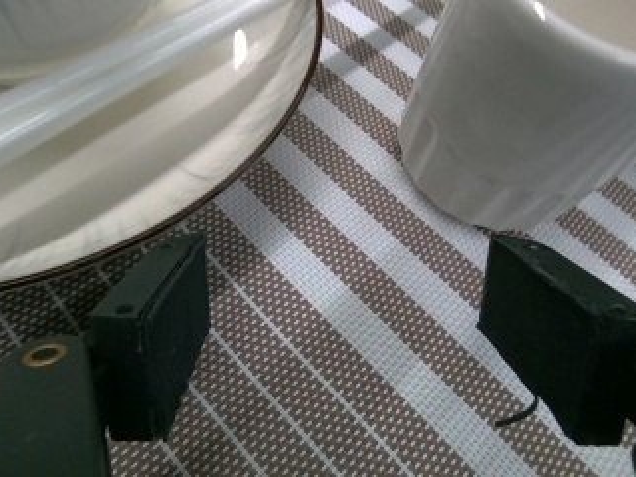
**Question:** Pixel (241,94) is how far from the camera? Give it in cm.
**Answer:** 13.7

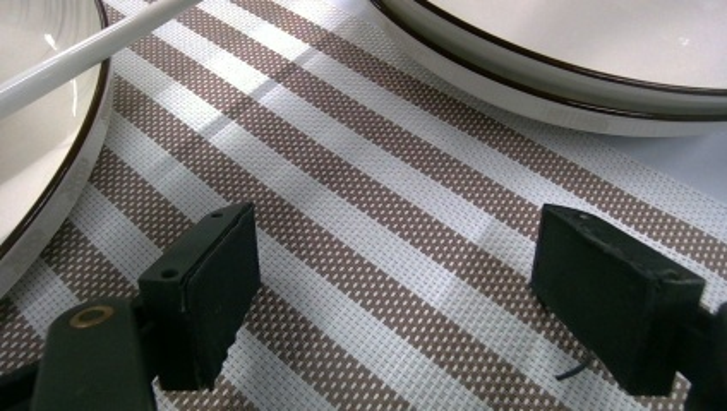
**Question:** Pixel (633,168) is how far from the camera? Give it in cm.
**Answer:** 11.9

